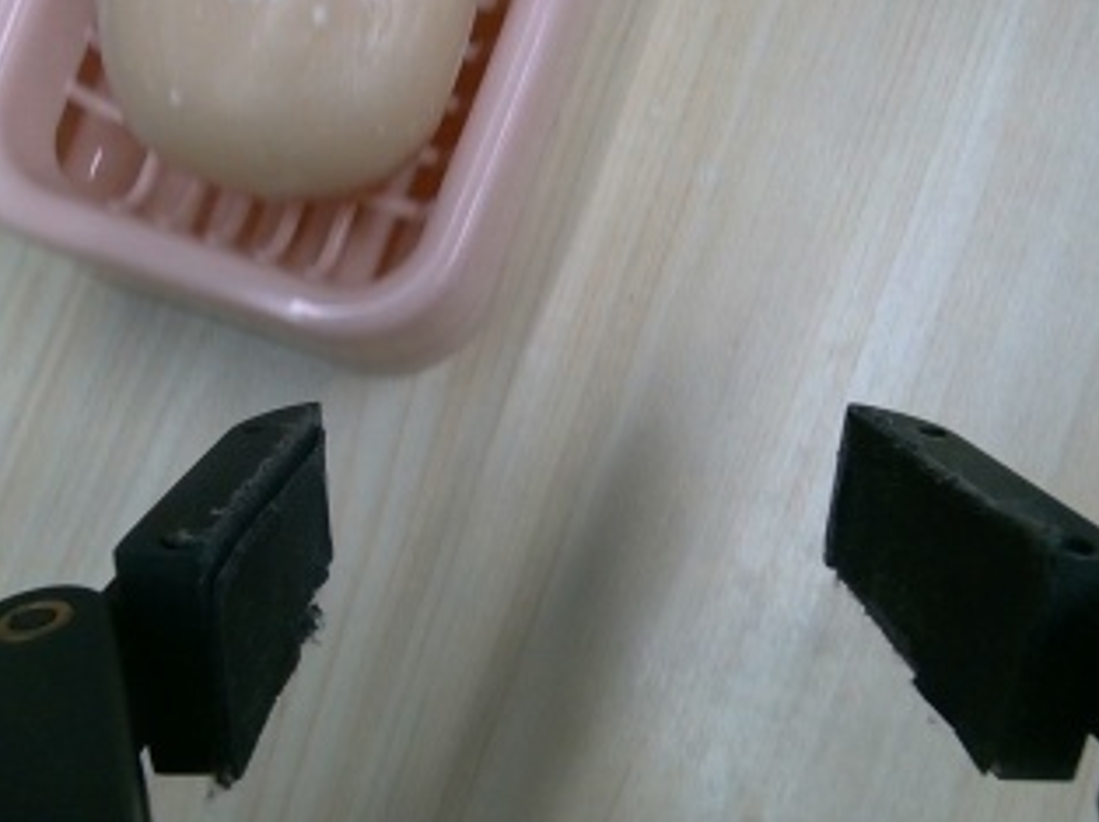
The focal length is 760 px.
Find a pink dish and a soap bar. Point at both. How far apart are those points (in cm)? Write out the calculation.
Pink dish: pixel (309, 281), depth ≈ 11.4 cm
Soap bar: pixel (281, 82), depth ≈ 10.4 cm
Offset in the image plane ≈ 2.6 cm
Depth offset = 11.4 - 10.4 = 1.0 cm
Total distance = sqrt(offset in the image plane^2 + depth offset^2) = sqrt(2.6^2 + 1.0^2) = 2.8 cm
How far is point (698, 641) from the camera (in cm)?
13.9
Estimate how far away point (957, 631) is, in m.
0.076
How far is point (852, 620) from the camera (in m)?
0.139
